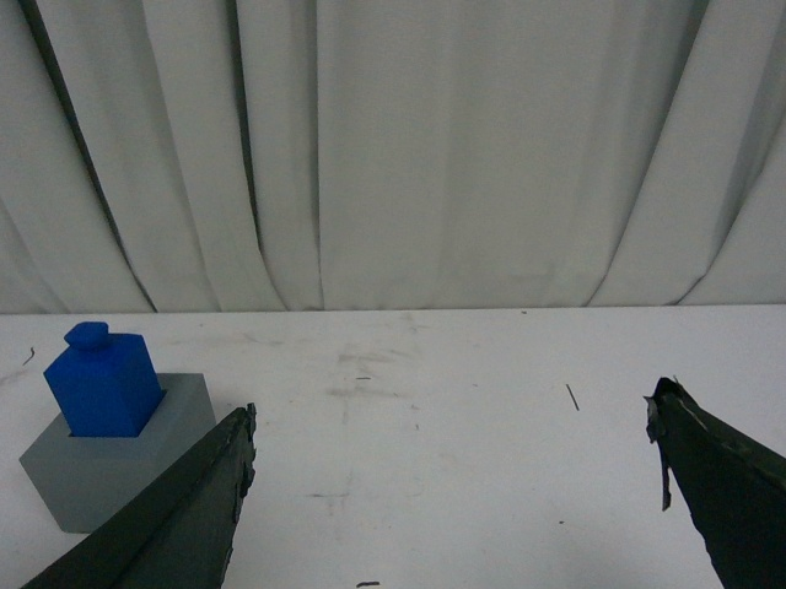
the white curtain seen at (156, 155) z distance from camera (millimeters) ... 498
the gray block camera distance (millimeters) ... 329
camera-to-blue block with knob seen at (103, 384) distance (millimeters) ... 312
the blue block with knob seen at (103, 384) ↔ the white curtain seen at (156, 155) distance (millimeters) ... 281
